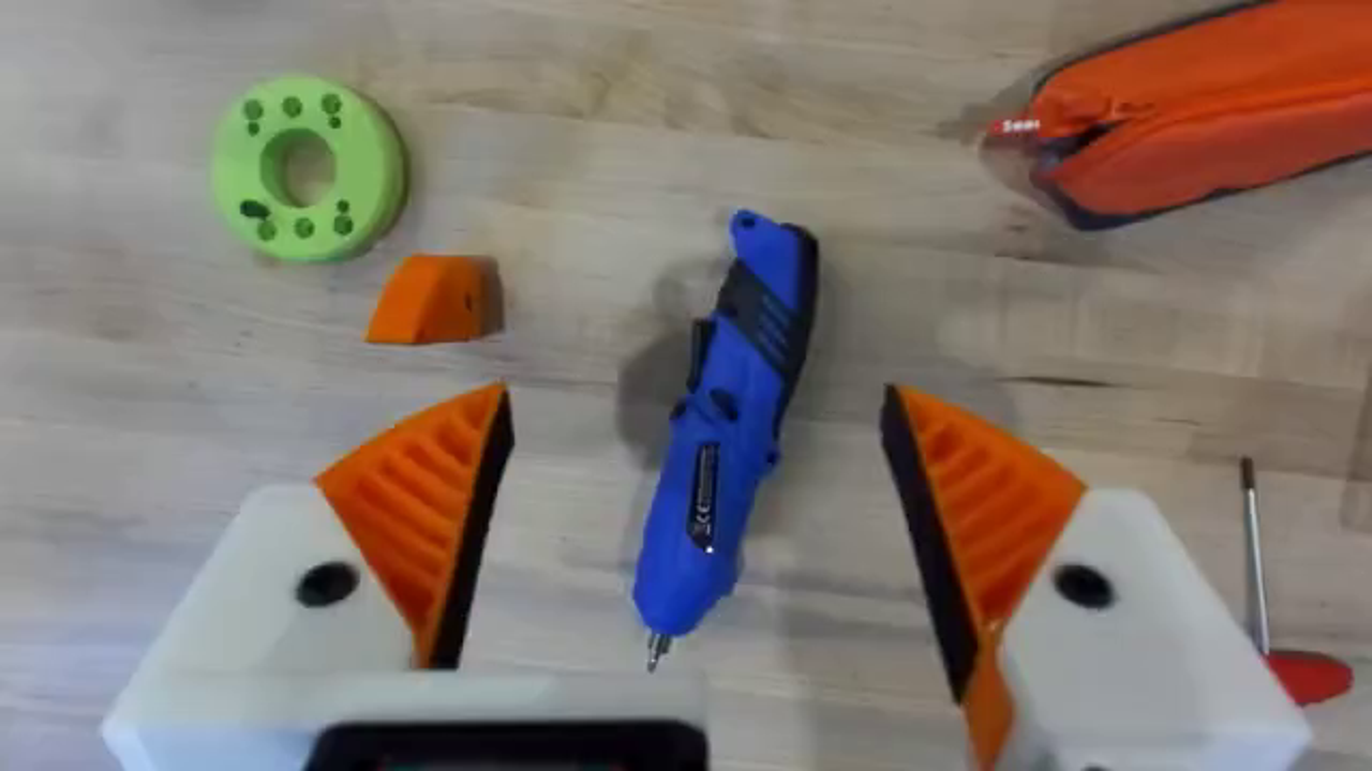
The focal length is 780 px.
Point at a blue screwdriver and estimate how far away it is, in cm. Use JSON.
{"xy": [725, 437], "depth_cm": 35.7}
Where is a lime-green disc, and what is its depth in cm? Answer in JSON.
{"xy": [307, 165], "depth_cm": 38.9}
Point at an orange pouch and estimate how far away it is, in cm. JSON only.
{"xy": [1201, 118], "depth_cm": 29.6}
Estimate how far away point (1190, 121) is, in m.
0.30
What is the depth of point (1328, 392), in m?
0.39
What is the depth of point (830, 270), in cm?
38.9
